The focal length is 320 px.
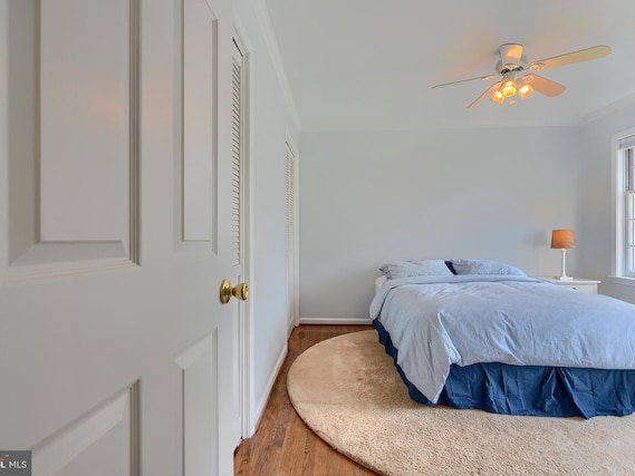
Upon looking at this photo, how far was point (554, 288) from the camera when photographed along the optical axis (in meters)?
2.69

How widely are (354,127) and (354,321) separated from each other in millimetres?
2526

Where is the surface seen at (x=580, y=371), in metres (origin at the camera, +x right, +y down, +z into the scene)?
(1.60, 0.81, 1.95)

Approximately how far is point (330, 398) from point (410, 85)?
2852 millimetres

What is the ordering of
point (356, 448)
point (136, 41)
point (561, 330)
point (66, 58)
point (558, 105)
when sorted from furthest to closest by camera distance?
point (558, 105)
point (561, 330)
point (356, 448)
point (136, 41)
point (66, 58)

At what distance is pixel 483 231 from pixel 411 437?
311cm

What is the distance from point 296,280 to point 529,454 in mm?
2822

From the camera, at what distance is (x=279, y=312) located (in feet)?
8.64

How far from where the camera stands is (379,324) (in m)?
3.17

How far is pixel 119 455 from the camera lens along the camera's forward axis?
45 cm

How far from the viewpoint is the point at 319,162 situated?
419 cm

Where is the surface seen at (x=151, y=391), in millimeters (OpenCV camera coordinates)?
(-277, 256, 520)

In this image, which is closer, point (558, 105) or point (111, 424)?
point (111, 424)

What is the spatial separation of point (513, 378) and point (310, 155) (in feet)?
10.6

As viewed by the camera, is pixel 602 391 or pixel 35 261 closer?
pixel 35 261

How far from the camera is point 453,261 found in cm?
385

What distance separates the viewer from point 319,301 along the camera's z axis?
4150 mm

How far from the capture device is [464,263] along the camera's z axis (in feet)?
12.3

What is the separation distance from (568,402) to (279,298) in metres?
2.03

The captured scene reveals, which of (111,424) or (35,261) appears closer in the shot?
(35,261)

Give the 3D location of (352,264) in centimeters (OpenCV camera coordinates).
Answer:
(45, 35, 415)

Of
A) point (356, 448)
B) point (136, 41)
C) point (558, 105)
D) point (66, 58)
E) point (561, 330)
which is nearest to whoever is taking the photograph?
point (66, 58)

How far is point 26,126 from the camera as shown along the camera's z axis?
0.33m
